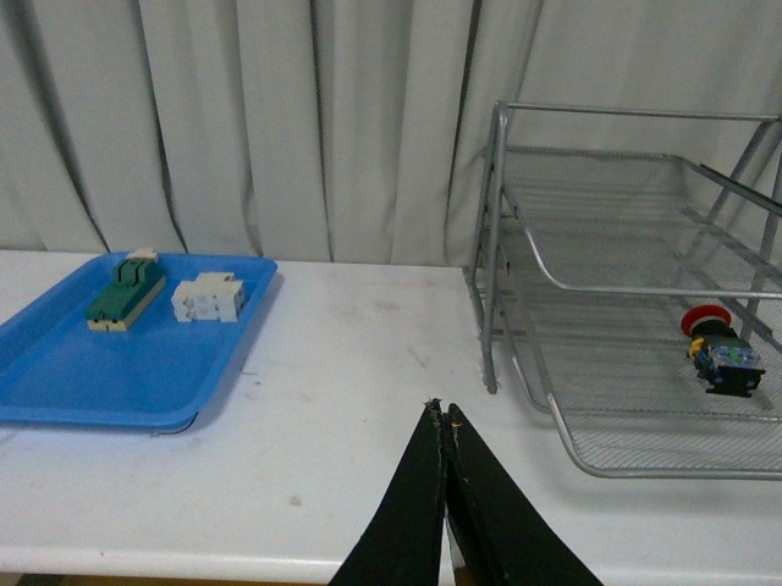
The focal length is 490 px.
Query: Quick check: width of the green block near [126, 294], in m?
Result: Roughly 0.057 meters
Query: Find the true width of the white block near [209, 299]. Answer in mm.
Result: Roughly 84 millimeters
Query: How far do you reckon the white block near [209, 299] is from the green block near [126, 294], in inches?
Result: Roughly 4.1 inches
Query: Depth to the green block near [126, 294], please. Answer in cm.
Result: Roughly 59.0 centimeters
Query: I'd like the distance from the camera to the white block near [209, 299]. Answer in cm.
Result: Roughly 58.6 centimeters
